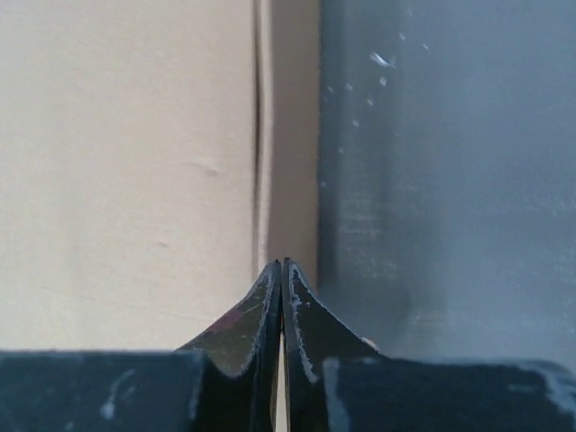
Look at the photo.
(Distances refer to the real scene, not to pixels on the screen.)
Estimate the distance that separates point (433,123) and point (538,39).

6 centimetres.

Give me the range from the camera to point (575,376).

19 centimetres.

Can you tell how far point (168,14) is from the camera?

19 centimetres.

Checking: how far is point (210,81) from my camera right now?

18 centimetres.

Give me the depth of point (363,186).

22 centimetres.

Tell me the distance between the camera and point (206,98).

18 centimetres.

What is the distance between point (168,14) and point (575,376), measured point to point?

24 centimetres.

